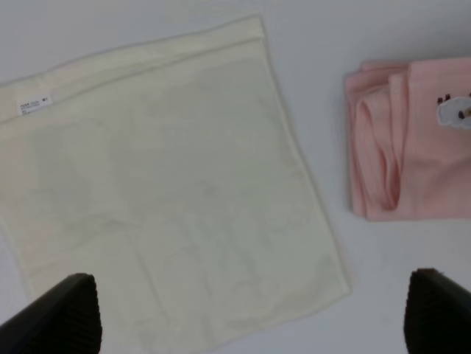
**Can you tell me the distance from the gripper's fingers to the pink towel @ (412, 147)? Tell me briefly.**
From the fingertips, the distance to the pink towel @ (412, 147) comes to 11.1 inches.

